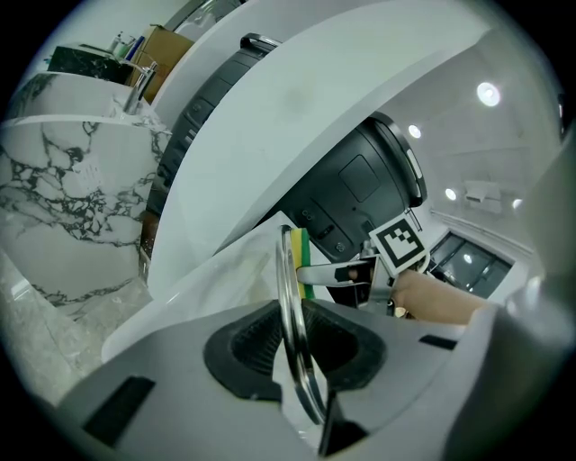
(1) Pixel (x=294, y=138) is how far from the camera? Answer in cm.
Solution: It's 20 cm away.
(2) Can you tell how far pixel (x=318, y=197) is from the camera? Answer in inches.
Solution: Depth: 20 in.
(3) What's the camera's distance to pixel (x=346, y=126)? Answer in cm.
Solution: Roughly 27 cm from the viewpoint.
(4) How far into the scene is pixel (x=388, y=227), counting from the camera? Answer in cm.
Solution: It's 16 cm away.
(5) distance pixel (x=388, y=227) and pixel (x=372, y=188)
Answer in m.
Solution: roughly 0.41 m
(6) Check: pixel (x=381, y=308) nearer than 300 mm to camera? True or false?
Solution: true
